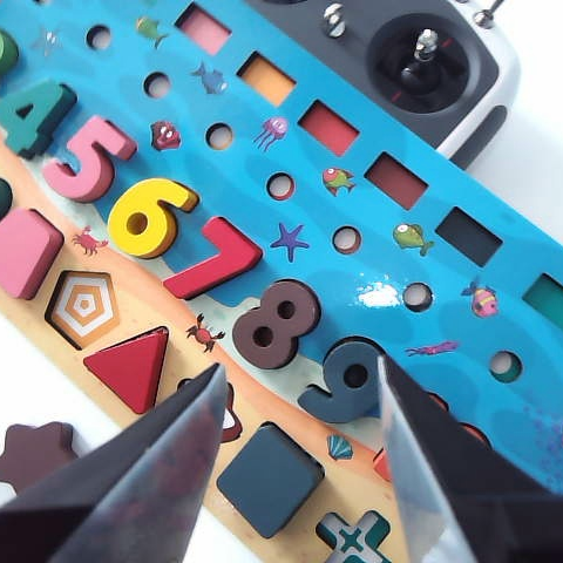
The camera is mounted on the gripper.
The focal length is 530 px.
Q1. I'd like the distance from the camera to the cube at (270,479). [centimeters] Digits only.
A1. 21.8

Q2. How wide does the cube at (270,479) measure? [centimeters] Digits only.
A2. 3.3

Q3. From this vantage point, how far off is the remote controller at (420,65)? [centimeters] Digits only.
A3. 25.7

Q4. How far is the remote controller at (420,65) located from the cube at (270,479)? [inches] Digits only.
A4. 7.9

